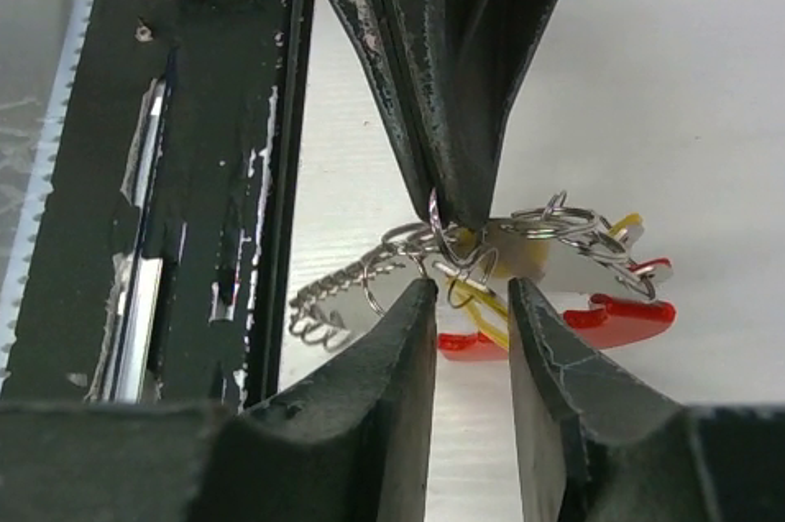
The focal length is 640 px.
In camera coordinates, the oval tag @ (524, 256) has a depth of 165 mm.
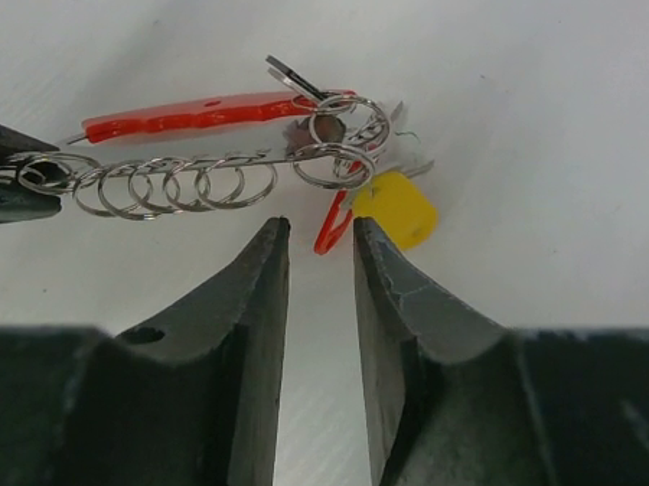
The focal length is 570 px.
In camera coordinates, the yellow-headed key @ (395, 208) has a depth of 194 mm.
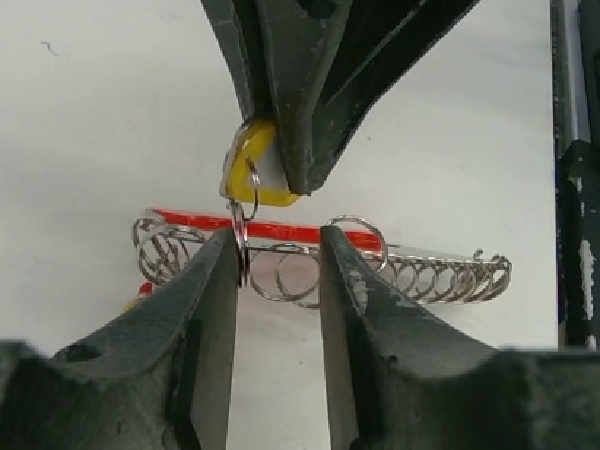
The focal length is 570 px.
In camera coordinates, the yellow-headed key @ (248, 180) has a depth of 134 mm.
